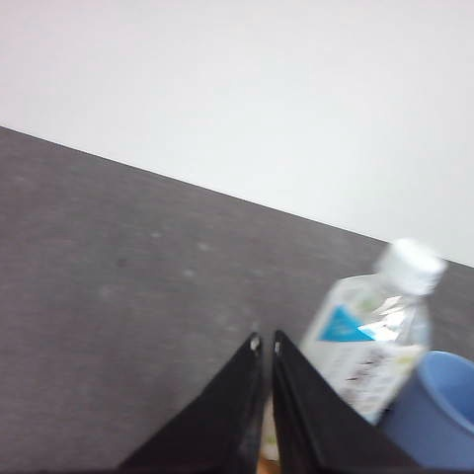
Going by the picture, should the bottle near (366, 338) be shifted left or right to make it more off-centre?
=> right
Scanning the gripper left-to-right across the camera view, does it line up with the bottle near (366, 338) after or before crossing where it is now?
=> after
Using screen coordinates where y increases downward, is the dy needed to move a cursor from the bottle near (366, 338) to the white cap near (409, 264) negative or positive?
=> negative
